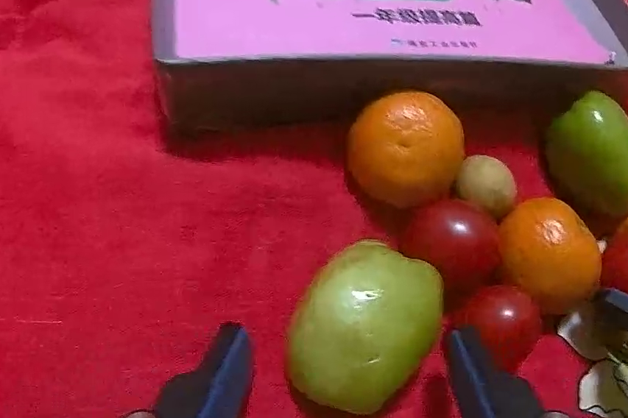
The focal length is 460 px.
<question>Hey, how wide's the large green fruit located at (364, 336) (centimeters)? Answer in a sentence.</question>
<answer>The large green fruit located at (364, 336) is approximately 3.6 centimeters in width.</answer>
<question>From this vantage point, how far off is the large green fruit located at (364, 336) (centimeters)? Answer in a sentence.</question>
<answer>Along the camera's viewing axis, the large green fruit located at (364, 336) is 11.0 centimeters out.</answer>
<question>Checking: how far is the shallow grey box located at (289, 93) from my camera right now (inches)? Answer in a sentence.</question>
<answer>The shallow grey box located at (289, 93) appears at a camera distance of 5.5 inches.</answer>
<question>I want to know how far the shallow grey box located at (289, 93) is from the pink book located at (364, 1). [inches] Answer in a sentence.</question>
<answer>The real-world distance between the shallow grey box located at (289, 93) and the pink book located at (364, 1) is approximately 3.0 inches.</answer>
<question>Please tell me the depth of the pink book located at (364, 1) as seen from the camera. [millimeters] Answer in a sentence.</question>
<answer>Looking through the camera, the pink book located at (364, 1) is about 186 millimeters away.</answer>
